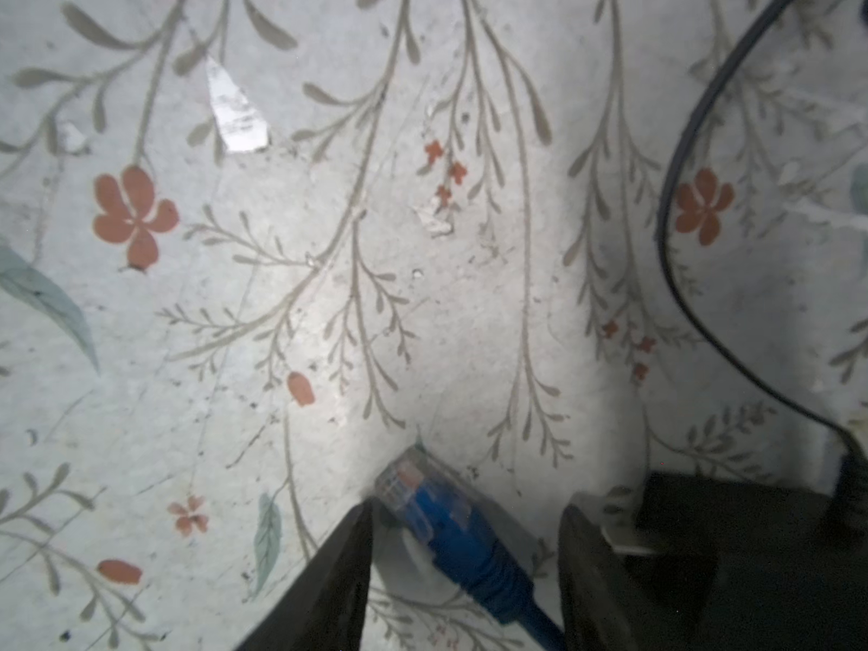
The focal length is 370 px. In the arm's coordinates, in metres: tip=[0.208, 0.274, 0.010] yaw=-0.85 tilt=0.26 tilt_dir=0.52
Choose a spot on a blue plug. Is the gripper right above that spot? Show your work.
Blue plug: at (436, 516)
Spot straight below the gripper: (463, 526)
Error right in the picture ≈ -0.006 m
Error up in the picture ≈ 0.010 m
Picture right, in the arm's axes = (cos(yaw), sin(yaw)) = (cos(-0.85), sin(-0.85)) = (0.660, -0.751)
Picture up, in the arm's axes = (-sin(yaw), cos(yaw)) = (0.751, 0.660)
Move = error right × picture right + error up × picture up = -0.006 × (0.660, -0.751) + 0.010 × (0.751, 0.660) = (0.004, 0.011) m
Goal = tip + move = (0.208, 0.274) + (0.004, 0.011) = (0.212, 0.285) m
Distance to move = √(0.004² + 0.011²) = 0.012 m
Lined up (within 0.02 m)? 0.012 < 0.02, so yes
